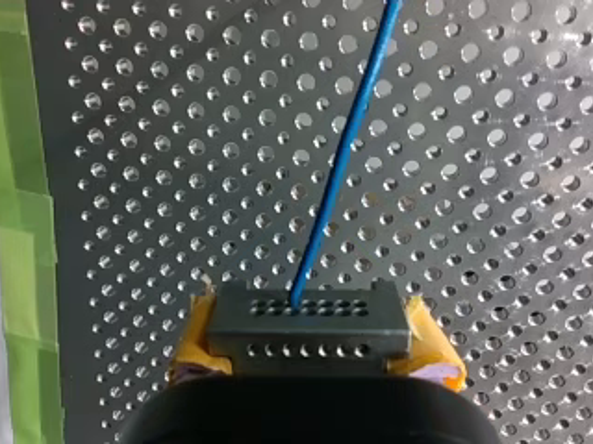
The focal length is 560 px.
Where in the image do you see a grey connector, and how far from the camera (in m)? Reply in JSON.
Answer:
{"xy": [304, 315], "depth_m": 0.126}

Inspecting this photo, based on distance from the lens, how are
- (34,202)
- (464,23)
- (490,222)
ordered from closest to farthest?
(464,23) < (490,222) < (34,202)

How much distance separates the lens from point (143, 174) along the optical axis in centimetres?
32.6

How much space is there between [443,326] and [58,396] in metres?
0.273

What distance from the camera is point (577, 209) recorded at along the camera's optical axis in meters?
0.292

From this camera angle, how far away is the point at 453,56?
27.6 cm

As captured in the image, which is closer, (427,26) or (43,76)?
(427,26)

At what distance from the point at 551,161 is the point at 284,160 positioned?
0.139 m

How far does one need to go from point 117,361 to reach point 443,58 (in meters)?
0.280

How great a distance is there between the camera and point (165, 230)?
33.6 centimetres

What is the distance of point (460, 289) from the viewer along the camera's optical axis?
317mm

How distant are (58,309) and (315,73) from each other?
23.0 centimetres

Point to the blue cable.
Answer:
(341, 156)

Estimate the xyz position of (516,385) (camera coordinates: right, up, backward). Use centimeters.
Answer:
(13.2, -9.9, -33.3)

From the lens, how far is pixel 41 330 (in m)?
0.379

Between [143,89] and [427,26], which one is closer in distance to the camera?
[427,26]

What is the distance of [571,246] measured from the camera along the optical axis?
11.76 inches

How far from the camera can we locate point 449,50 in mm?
276

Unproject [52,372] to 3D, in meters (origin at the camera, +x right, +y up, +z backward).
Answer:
(-0.170, -0.106, -0.390)
